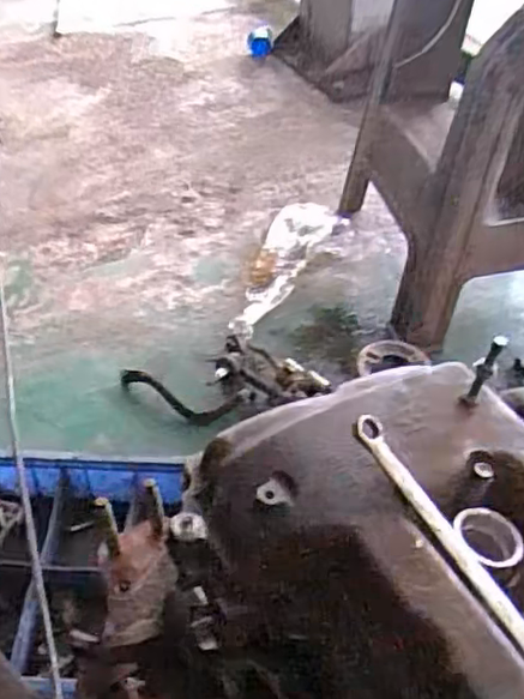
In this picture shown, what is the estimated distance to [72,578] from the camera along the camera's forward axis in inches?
40.73

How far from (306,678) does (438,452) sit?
0.458 ft

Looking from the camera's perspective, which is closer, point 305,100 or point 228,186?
point 228,186

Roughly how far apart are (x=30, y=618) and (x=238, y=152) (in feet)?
4.178

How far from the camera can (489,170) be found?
125.0 cm

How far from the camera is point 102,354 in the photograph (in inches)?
53.52

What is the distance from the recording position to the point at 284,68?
7.260 feet

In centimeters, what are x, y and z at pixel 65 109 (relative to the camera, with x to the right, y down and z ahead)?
(-53.2, -64.8, 202.4)

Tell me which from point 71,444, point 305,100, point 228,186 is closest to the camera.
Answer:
point 71,444

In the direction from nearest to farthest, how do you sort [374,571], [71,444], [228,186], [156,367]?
[374,571] → [71,444] → [156,367] → [228,186]

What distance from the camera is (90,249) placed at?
1572mm

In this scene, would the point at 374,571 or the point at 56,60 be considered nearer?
the point at 374,571

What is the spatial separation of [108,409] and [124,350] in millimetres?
147

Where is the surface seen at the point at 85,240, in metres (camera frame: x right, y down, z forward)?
(-0.375, -0.232, 1.594)

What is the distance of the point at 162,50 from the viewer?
2.300m

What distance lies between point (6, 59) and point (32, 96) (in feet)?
0.576

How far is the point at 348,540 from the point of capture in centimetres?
38.9

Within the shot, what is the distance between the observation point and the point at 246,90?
6.953ft

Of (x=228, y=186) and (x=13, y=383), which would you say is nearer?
(x=13, y=383)

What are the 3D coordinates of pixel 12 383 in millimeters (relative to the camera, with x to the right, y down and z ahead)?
(-426, 57, 1280)

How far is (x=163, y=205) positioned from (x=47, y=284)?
343 millimetres

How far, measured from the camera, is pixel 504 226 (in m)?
1.271

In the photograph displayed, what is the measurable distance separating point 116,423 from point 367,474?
0.877 m
